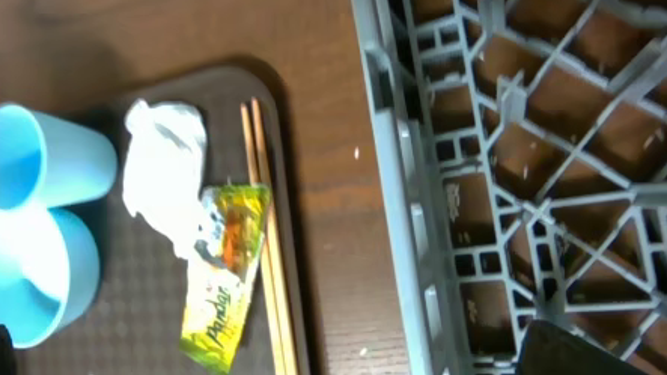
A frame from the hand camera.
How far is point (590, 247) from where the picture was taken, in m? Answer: 0.264 m.
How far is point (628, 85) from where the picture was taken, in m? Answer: 0.239 m.
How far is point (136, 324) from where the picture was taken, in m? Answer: 0.376 m.
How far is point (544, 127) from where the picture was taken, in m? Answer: 0.289 m.
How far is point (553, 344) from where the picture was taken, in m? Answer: 0.092 m.
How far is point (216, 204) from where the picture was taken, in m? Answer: 0.288 m.
